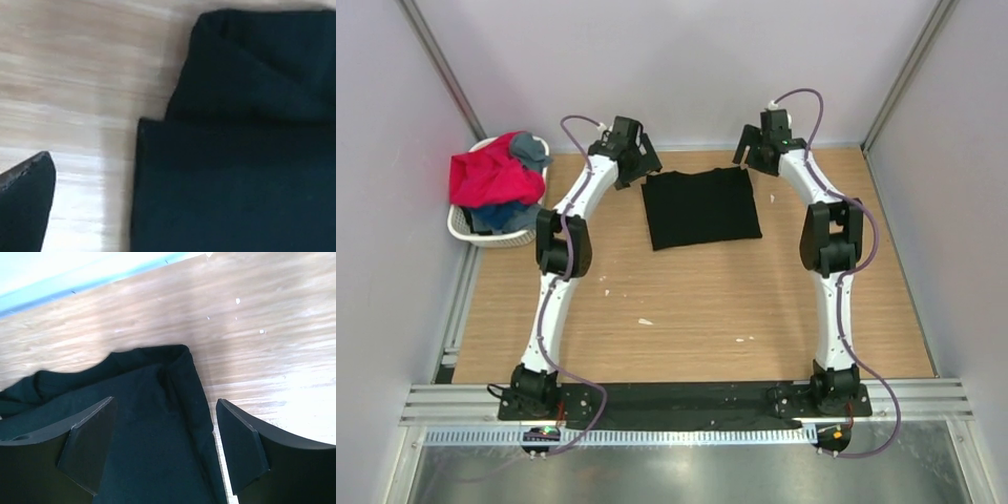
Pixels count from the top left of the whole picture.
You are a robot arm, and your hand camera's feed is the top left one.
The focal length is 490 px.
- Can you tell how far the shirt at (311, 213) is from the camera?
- 21.4 cm
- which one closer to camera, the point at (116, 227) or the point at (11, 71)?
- the point at (11, 71)
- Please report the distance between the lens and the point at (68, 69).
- 18.0 cm
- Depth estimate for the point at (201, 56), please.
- 18.5 cm
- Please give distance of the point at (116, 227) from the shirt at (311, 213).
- 8.5 cm
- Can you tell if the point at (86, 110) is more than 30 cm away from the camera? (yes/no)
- no
